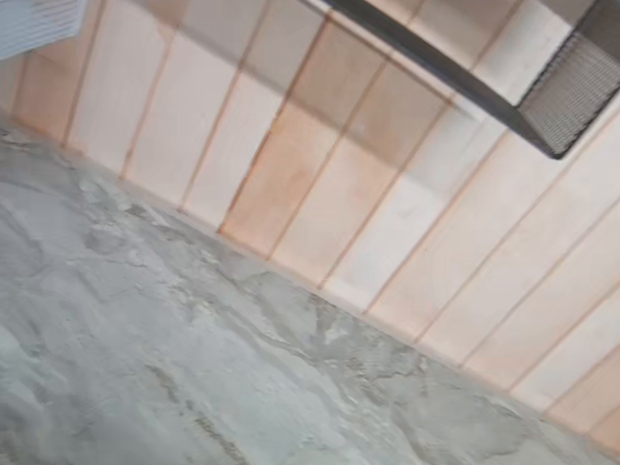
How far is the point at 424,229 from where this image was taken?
0.531 metres

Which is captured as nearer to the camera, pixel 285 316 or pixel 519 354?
pixel 285 316

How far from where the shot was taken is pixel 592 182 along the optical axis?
1.642 ft

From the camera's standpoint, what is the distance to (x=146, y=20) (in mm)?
449

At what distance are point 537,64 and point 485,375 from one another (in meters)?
0.349

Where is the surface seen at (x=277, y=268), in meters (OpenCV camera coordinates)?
(-0.036, 0.038, 0.526)

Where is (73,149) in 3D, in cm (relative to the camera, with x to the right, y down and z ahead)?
(-24.6, -8.0, 50.8)

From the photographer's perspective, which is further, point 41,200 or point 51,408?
point 41,200

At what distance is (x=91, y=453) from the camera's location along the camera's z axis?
0.959 ft

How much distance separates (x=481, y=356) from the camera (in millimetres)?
603

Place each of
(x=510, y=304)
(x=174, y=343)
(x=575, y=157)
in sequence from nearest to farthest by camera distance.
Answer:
(x=174, y=343) → (x=575, y=157) → (x=510, y=304)

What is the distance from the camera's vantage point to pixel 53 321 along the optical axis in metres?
0.343

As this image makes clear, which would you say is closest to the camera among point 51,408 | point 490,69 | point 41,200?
point 51,408

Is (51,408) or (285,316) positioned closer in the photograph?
(51,408)

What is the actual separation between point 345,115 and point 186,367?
0.263 m

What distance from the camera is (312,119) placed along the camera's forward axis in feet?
1.586

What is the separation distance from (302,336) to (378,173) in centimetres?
17.2

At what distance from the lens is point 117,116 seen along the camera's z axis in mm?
490

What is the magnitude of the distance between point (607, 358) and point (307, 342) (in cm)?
39.1

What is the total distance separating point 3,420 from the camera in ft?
0.919

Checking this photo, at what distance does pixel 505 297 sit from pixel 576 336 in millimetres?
104

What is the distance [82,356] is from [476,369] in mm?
465

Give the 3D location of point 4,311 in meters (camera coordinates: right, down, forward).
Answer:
(-0.210, 0.051, 0.329)
